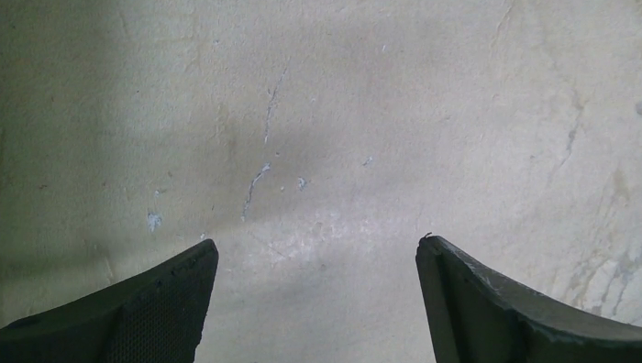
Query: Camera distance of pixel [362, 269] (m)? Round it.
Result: Estimated at 0.22 meters.
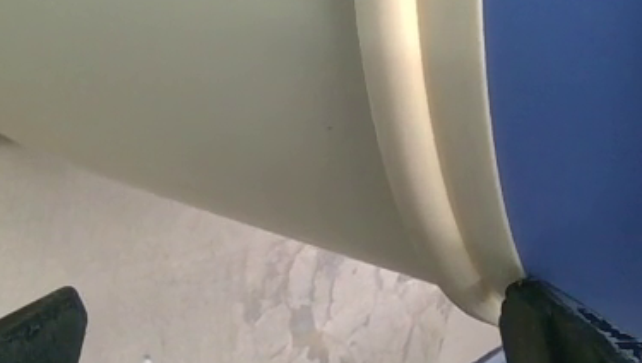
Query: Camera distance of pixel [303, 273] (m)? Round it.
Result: Estimated at 0.48 meters.
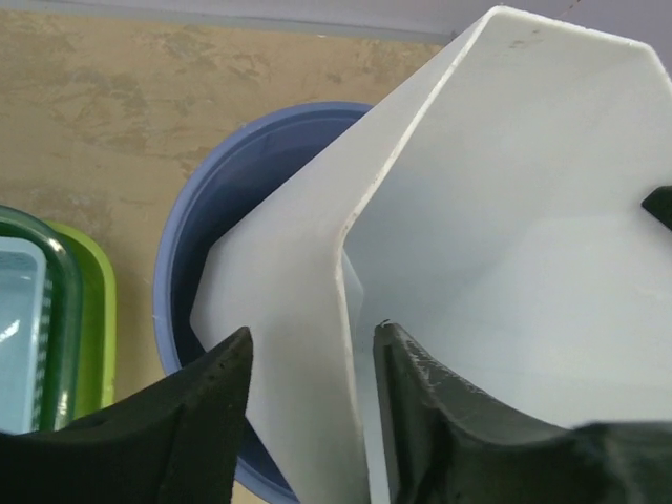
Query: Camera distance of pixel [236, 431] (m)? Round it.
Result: Estimated at 0.11 meters.
